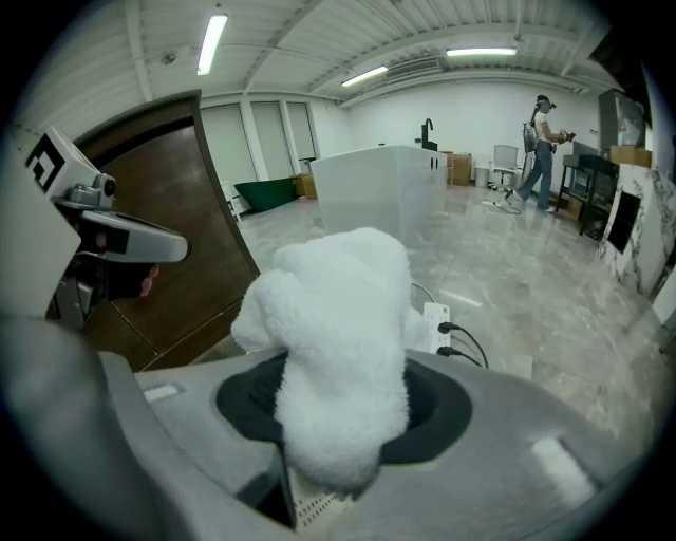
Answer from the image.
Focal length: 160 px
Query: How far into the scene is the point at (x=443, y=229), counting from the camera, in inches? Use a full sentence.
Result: The camera sees the point at (x=443, y=229) at a depth of 42.3 in.
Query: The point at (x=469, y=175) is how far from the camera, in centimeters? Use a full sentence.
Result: The estimated depth of the point at (x=469, y=175) from the camera is 273.9 cm.
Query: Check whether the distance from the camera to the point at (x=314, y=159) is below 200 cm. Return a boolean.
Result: false
